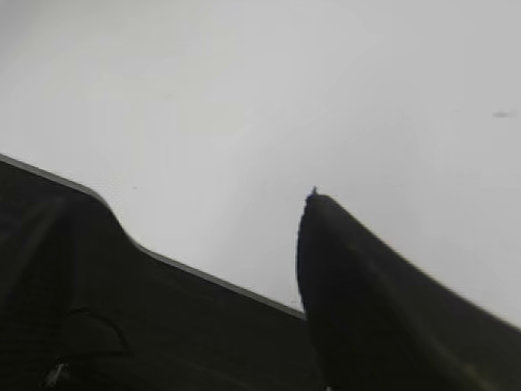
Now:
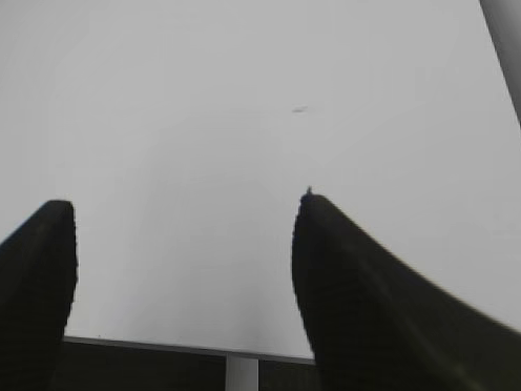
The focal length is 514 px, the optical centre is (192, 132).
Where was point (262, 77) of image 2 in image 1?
[463, 71]
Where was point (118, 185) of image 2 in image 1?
[288, 150]
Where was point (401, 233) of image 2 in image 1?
out of view
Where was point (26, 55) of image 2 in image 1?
[222, 11]
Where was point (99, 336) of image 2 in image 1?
[247, 285]
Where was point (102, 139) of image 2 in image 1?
[280, 103]
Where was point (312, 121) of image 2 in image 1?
[514, 129]
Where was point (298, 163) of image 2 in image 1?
[488, 170]
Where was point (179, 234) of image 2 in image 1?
hidden
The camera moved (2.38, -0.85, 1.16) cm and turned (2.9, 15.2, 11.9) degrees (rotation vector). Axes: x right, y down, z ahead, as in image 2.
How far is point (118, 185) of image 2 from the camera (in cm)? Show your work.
In image 1: (288, 150)
Lens distortion: small
With the camera's turn undone = (288, 150) rotated by (-2.9, -15.2, -11.9) degrees = (156, 170)
Disparity in x = 156 - 118 = 38 px
Pixels from centre = 156 - 192 = -36 px
Depth = (focal length * move right - pixels from centre * move ahead) / disparity = (514 * 2.38 - (-36) * 1.16) / 38 = (1223.32 - (-41.76)) / 38 = 1265.08 / 38 = 33.3 cm
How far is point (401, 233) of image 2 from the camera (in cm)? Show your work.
In image 1: out of view, so can't triangulate
Depth ~ 31.1 cm
